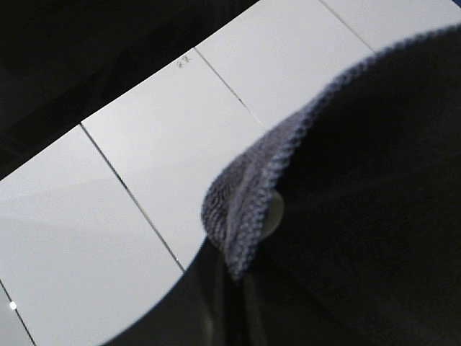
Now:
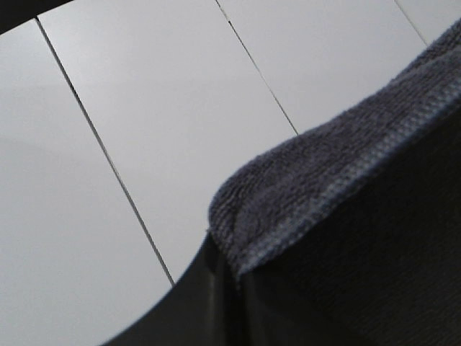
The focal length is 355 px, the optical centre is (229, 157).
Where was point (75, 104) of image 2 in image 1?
[123, 192]
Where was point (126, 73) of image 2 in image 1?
[160, 159]
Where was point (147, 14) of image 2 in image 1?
[170, 106]
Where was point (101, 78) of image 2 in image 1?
[140, 166]
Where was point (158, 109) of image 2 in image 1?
[191, 185]
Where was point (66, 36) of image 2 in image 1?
[107, 135]
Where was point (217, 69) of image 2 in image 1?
[235, 143]
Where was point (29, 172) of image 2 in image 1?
[94, 256]
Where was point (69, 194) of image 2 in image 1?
[128, 270]
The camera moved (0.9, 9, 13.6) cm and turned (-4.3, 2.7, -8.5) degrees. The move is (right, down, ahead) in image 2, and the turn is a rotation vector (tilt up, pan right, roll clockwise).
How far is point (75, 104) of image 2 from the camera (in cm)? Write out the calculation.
Same point in image 1: (123, 192)
Lens distortion: small
With the camera's turn undone = (123, 192) rotated by (4.3, -2.7, 8.5) degrees = (103, 148)
Parallax in y = 148 - 104 = 44 px
Pixels from centre = 148 - 157 = -9 px
Depth = (focal length × move down - pixels from centre × move ahead) / parallax = (355 × 9 - (-9) × 13.6) / 44 = (3195 - (-122.4)) / 44 = 3317.4 / 44 = 75.4 cm
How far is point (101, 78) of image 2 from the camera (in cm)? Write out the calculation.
Same point in image 1: (140, 166)
Lens distortion: small
With the camera's turn undone = (140, 166) rotated by (4.3, -2.7, 8.5) degrees = (123, 125)
Parallax in y = 125 - 78 = 47 px
Pixels from centre = 125 - 157 = -32 px
Depth = (focal length × move down - pixels from centre × move ahead) / parallax = (355 × 9 - (-32) × 13.6) / 47 = (3195 - (-435.2)) / 47 = 3630.2 / 47 = 77.2 cm
